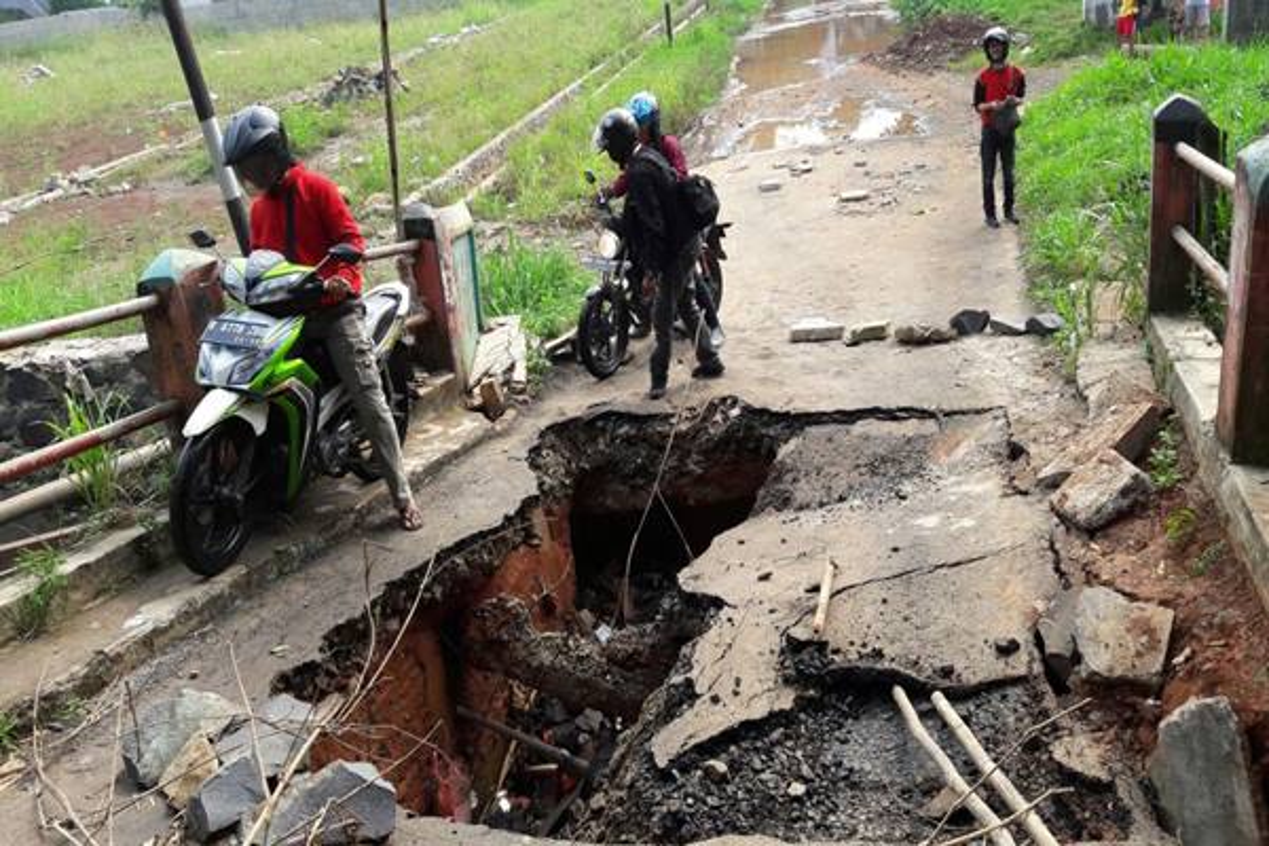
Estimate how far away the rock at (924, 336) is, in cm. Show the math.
Edges: (892, 334), (955, 334)
Physical size ≈ 38.9 cm
Size in pixels = 955 - 892 = 63 px
Focal length ≈ 1110 px
Distance from the camera = focal length * physical size / size in pixels = 1110 * 38.9 / 63 = 685.4 cm
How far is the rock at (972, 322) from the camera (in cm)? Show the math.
Edges: (948, 322), (989, 322)
Physical size ≈ 25.5 cm
Size in pixels = 989 - 948 = 41 px
Distance from the camera = focal length * physical size / size in pixels = 1110 * 25.5 / 41 = 690.4 cm
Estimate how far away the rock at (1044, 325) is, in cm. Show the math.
Edges: (1024, 324), (1064, 324)
Physical size ≈ 23.2 cm
Size in pixels = 1064 - 1024 = 40 px
Distance from the camera = focal length * physical size / size in pixels = 1110 * 23.2 / 40 = 643.8 cm
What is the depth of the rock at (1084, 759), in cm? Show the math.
Edges: (1051, 758), (1111, 758)
Physical size ≈ 17.2 cm
Size in pixels = 1111 - 1051 = 60 px
Distance from the camera = focal length * physical size / size in pixels = 1110 * 17.2 / 60 = 318.2 cm
